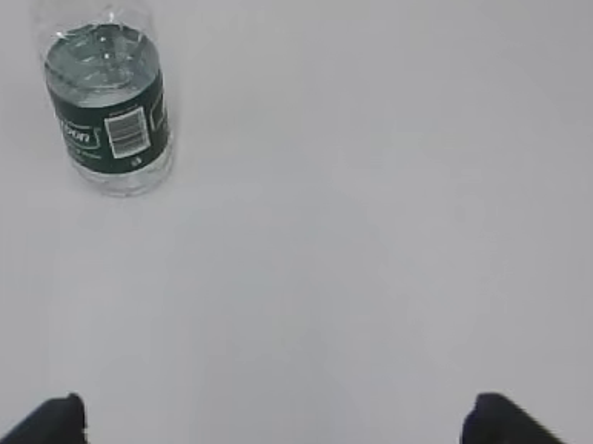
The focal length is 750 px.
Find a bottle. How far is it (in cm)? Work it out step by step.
Pixel: (105, 68)
Opposite edges: (44, 67), (157, 39)
Span in pixels = sqrt((157 - 44)^2 + (67 - 39)^2) = 116 px
True span: about 5.5 cm
Distance from the camera = focal length * true span / span in pixels = 750 * 5.5 / 116 = 35.6 cm
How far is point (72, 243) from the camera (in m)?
0.422
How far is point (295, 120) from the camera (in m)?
0.477
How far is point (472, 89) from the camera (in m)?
0.492
